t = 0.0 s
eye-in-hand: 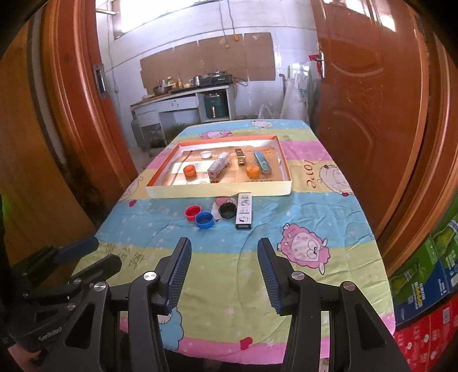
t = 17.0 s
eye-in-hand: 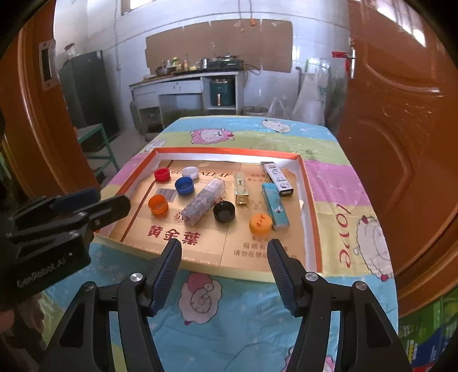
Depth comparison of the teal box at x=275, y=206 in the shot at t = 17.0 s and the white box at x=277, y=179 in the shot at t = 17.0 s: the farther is the white box.
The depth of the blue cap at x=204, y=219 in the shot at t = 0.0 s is 0.30 m.
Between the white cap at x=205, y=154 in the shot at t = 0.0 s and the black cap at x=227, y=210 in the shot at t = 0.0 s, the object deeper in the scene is the white cap.
